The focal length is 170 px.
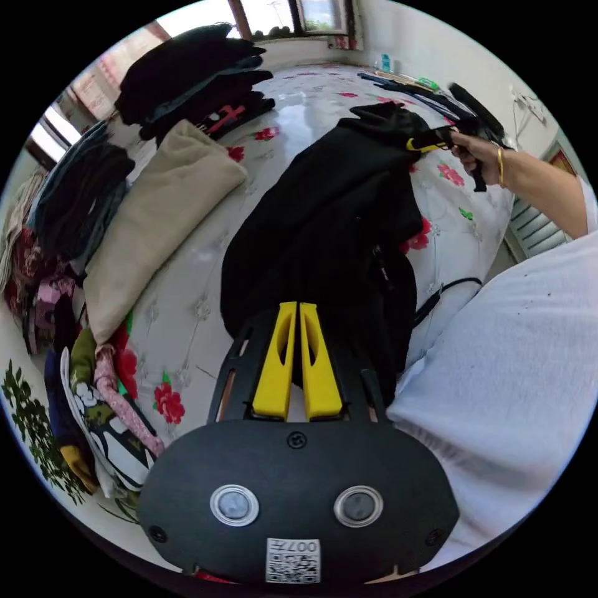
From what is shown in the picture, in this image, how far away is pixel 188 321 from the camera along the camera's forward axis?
230mm

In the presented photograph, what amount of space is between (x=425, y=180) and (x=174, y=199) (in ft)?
1.531

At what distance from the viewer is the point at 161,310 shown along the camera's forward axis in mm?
241

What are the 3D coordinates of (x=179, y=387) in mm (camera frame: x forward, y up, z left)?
(219, -129, 194)

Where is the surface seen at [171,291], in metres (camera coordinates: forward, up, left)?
(0.242, 0.022, 0.214)

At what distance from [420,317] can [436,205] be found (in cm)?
19.7

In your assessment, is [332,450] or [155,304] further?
[155,304]

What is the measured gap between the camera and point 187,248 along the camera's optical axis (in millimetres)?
249

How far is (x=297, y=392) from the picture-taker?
0.668 ft

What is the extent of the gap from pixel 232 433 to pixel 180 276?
27.7cm

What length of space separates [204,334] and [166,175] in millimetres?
363

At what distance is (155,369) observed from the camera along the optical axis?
22.8 centimetres

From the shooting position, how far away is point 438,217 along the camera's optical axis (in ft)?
0.688

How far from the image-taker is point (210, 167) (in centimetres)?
23.7

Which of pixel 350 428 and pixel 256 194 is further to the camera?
pixel 256 194

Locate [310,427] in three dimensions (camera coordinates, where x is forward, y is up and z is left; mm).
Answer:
(50, -40, -3)

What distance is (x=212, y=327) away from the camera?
22.2 centimetres

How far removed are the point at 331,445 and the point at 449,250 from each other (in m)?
0.293

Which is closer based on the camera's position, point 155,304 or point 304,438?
point 304,438

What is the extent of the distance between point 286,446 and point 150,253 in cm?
34.6

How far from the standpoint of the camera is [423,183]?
0.730 ft
